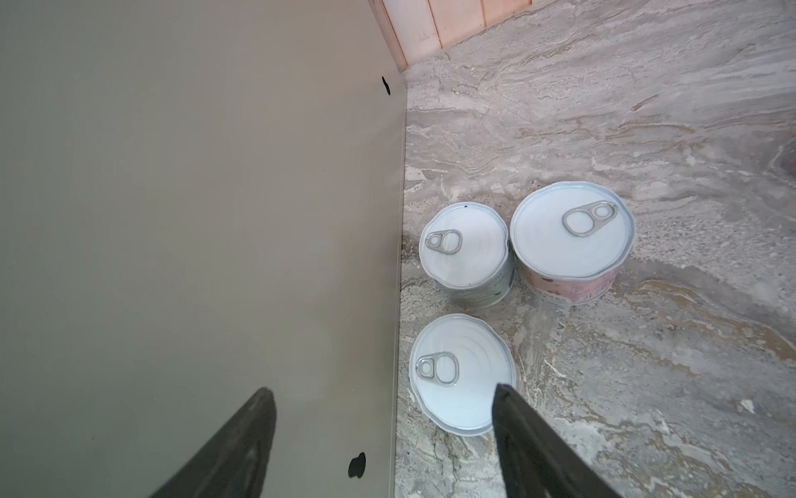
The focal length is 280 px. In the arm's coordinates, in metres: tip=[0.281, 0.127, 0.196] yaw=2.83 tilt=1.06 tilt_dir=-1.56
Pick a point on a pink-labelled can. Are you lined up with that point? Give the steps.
Pink-labelled can: pixel (573, 223)
Where the gripper would land if lowered straight down: (465, 406)
Gap right in the picture ~ 0.096 m
Gap up in the picture ~ 0.108 m
Picture right, in the arm's axes = (cos(yaw), sin(yaw)) = (cos(2.83), sin(2.83)) = (-0.952, 0.307)
Picture up, in the arm's axes = (-sin(yaw), cos(yaw)) = (-0.307, -0.952)
Move = gap right * picture right + gap up * picture up = 0.096 * (-0.952, 0.307) + 0.108 * (-0.307, -0.952) = (-0.125, -0.073) m
New position = tip + move = (0.281, 0.127) + (-0.125, -0.073) = (0.156, 0.054) m
Distance to move = sqrt((-0.125)**2 + (-0.073)**2) = 0.145 m
Lined up (within 0.02 m)? 0.145 >= 0.02, so no
